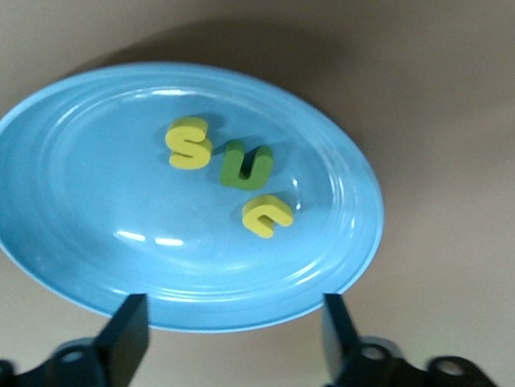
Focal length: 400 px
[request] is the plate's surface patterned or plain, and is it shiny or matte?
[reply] Plain and shiny
[request] Does the blue plate located at <64, 186> lie closer than 0.2 meters to the tips of the claw? Reply YES or NO.
[reply] YES
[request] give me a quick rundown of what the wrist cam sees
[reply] A blue oval plate sits on a plain beige surface, holding three letter-shaped pieces: two yellow and one green. The black gripper fingers are visible at the bottom edge, and they aren't holding anything.
